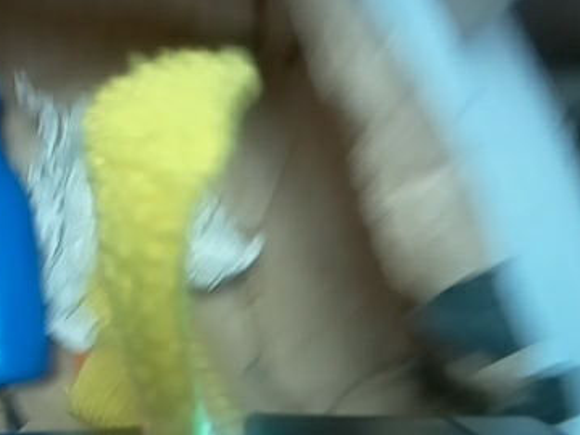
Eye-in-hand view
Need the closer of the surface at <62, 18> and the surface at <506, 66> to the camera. the surface at <62, 18>
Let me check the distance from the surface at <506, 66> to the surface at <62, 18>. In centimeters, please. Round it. 21 centimeters
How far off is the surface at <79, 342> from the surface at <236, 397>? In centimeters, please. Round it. 7 centimeters
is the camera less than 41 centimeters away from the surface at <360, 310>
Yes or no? yes
